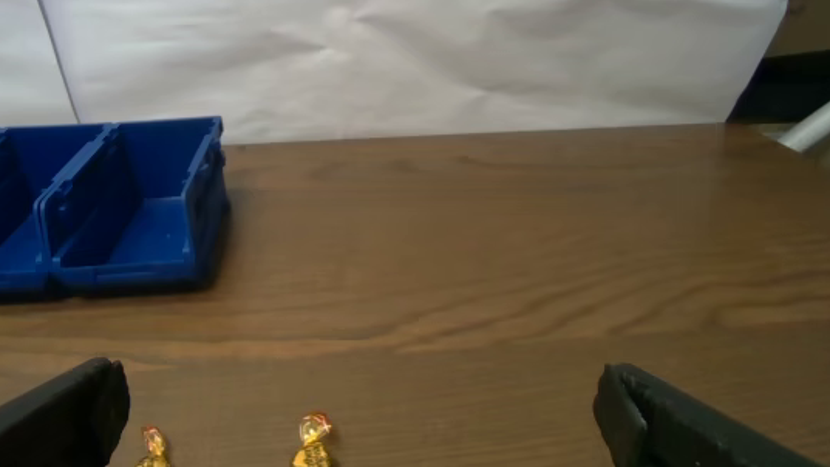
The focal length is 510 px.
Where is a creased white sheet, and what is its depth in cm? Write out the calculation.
Location: (371, 31)
Edges: (54, 33), (772, 33)
Span in the image = 772 - 54 = 718 px
Real span ~ 80.9 cm
Depth = focal length * real span / span in the image = 510 * 80.9 / 718 = 57.5 cm
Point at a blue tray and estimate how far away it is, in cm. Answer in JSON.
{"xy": [133, 204], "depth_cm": 47.5}
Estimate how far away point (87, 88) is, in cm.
56.1
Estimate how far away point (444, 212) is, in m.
0.472
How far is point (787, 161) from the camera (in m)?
0.550
